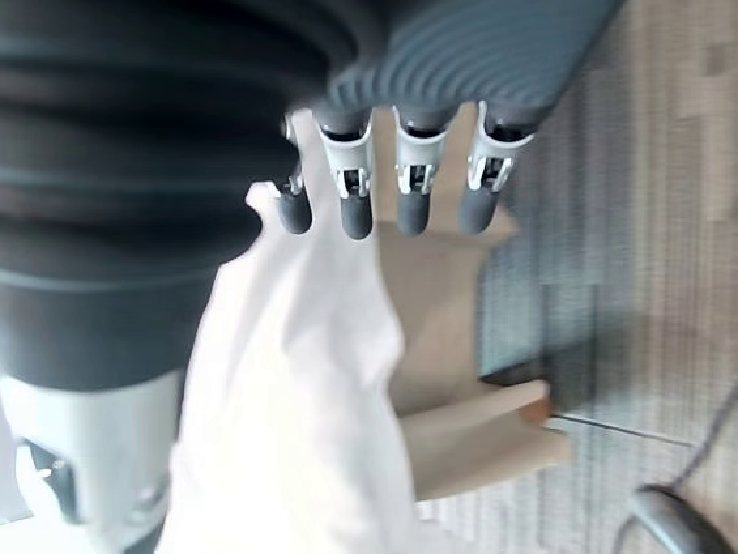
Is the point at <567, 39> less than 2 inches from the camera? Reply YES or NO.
NO.
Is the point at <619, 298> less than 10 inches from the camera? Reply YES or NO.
NO.
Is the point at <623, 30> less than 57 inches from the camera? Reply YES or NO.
YES.
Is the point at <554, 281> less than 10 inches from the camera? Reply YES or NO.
NO.
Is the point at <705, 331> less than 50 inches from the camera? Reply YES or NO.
YES.
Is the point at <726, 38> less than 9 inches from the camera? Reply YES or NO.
NO.
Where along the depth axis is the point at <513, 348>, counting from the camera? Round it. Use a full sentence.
The depth at the point at <513, 348> is 27 inches.
